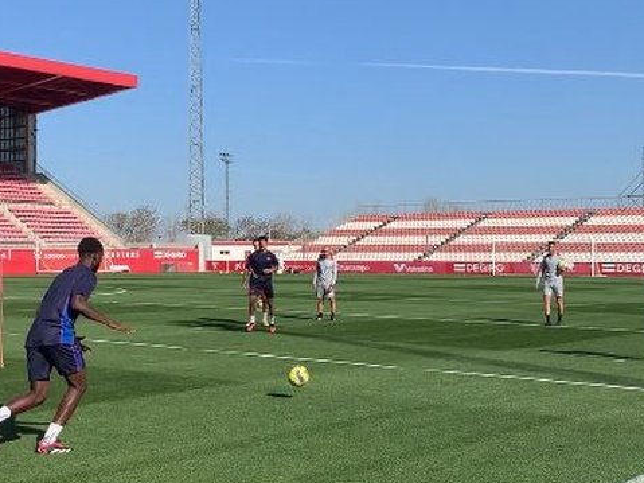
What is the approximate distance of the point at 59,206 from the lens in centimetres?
7487

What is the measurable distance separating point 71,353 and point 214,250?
69.5 m

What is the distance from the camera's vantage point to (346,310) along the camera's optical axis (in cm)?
2912

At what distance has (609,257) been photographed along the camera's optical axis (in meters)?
70.1

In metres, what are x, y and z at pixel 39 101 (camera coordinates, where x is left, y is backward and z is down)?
(20.30, -74.75, -10.05)

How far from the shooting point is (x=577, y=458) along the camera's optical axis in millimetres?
8648

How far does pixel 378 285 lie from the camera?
47.9m

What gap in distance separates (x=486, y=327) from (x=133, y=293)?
60.8 ft

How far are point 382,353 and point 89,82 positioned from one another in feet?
183

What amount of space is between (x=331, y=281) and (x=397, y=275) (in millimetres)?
43102

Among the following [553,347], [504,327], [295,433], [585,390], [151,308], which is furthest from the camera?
[151,308]

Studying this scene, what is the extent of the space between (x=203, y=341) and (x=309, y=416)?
9.01 meters

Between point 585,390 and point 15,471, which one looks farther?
point 585,390

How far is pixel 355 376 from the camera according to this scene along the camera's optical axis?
46.4 ft

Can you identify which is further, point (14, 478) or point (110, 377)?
point (110, 377)

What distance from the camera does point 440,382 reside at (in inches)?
527

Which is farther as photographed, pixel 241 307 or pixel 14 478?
pixel 241 307

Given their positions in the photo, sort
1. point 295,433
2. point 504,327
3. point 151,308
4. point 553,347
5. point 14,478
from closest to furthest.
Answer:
point 14,478 < point 295,433 < point 553,347 < point 504,327 < point 151,308

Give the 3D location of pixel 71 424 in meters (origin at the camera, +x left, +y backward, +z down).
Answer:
(2.44, -10.09, 1.78)

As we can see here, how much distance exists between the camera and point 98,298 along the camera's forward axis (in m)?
34.8

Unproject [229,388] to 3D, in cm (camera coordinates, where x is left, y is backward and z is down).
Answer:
(115, -1288, 181)

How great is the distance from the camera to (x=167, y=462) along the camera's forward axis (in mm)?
8371

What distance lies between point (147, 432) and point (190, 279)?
1849 inches
